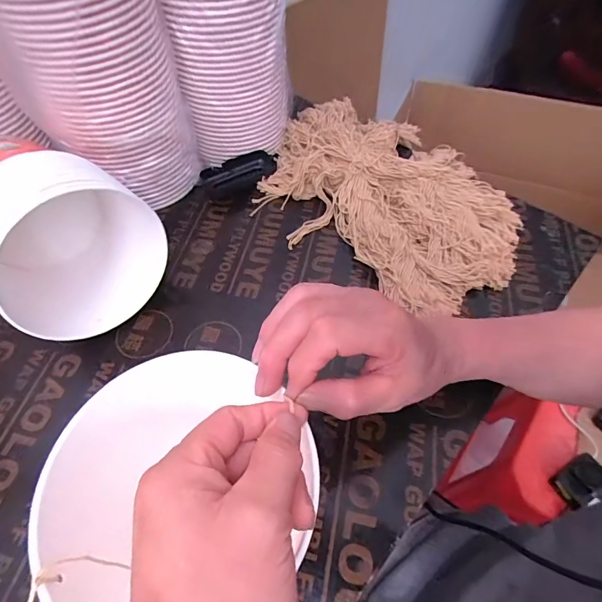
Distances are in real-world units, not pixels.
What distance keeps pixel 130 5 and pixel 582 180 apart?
1.105 meters

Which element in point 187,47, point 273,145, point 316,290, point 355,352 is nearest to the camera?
point 355,352

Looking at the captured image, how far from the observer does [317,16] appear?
3.720 ft

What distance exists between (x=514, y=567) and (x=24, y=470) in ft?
1.468

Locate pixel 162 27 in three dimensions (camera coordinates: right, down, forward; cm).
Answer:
(-16.3, -32.3, 46.1)

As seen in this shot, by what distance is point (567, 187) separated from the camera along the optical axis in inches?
41.57

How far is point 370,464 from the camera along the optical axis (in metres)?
0.362

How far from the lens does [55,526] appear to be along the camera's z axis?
0.713ft

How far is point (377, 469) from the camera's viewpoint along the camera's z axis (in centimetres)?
36.0

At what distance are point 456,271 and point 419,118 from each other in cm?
77.3

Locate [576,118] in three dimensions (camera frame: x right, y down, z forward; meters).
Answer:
(0.645, -0.429, 0.916)

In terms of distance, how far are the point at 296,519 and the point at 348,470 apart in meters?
0.175

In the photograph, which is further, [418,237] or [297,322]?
[418,237]

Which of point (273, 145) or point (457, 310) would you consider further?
point (273, 145)

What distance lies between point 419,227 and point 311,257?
0.143 metres

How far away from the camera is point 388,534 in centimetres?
33.0

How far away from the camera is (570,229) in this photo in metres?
0.523

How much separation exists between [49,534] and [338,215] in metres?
0.440

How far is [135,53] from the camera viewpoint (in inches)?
17.01

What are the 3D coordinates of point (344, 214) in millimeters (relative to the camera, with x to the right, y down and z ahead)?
(58, -115, 522)

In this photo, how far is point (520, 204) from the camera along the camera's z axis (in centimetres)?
54.5

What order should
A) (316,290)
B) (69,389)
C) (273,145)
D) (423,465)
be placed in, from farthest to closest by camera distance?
1. (273,145)
2. (69,389)
3. (423,465)
4. (316,290)

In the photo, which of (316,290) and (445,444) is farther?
(445,444)
